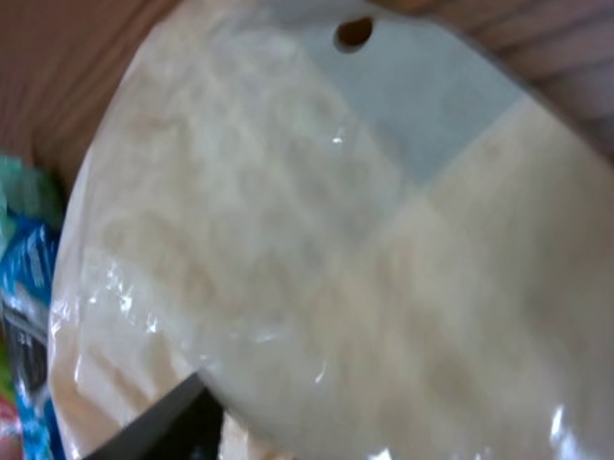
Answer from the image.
Measured from the camera, point (445, 402) is 3.3 inches away.
Between point (293, 157) and point (406, 334), the nearer to the camera turns out to be point (406, 334).
Seen from the camera, point (410, 399) lies at a depth of 3.4 inches.
The distance from the camera to point (408, 136) is 3.7 inches.
